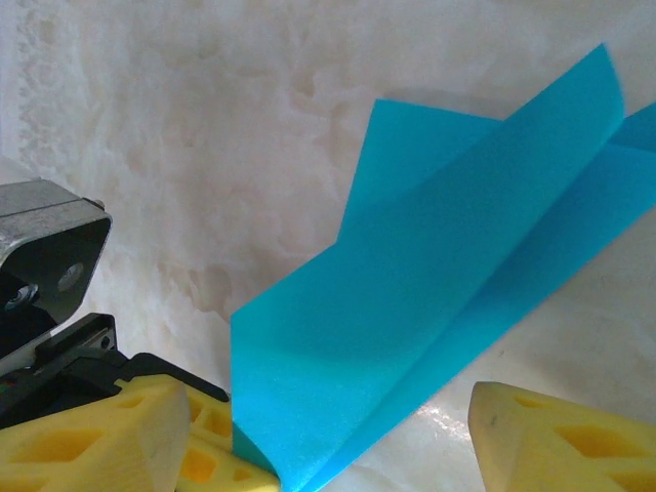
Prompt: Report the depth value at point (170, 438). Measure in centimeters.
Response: about 8.4 cm

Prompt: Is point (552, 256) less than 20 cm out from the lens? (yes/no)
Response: yes

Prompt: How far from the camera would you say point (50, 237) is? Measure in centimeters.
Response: about 10.6 cm

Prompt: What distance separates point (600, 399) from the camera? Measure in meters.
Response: about 0.094 m

